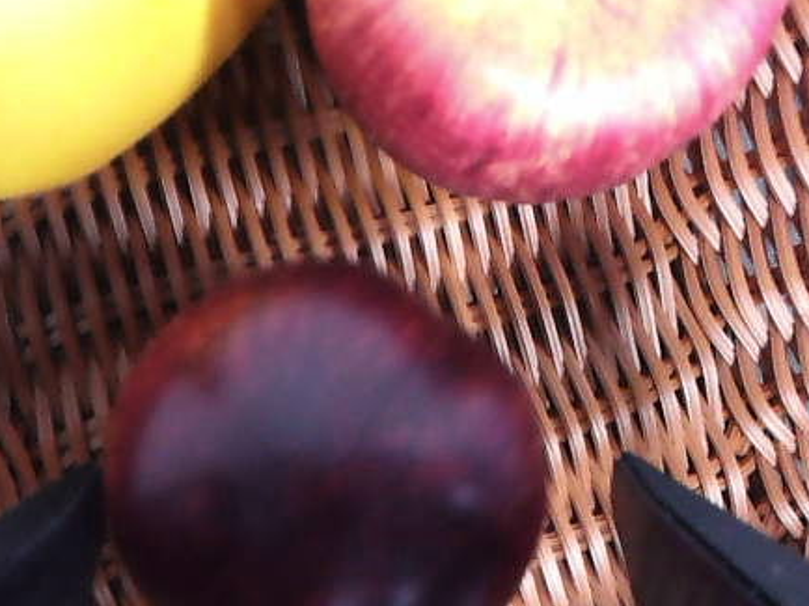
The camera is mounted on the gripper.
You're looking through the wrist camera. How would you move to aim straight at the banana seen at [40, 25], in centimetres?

4.0 cm left and 6.4 cm up

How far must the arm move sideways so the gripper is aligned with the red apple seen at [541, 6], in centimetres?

2.2 cm right

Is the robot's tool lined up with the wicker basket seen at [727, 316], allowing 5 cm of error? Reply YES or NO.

NO

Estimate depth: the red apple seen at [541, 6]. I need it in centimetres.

approximately 10.7 cm

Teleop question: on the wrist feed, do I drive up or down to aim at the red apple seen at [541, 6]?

up

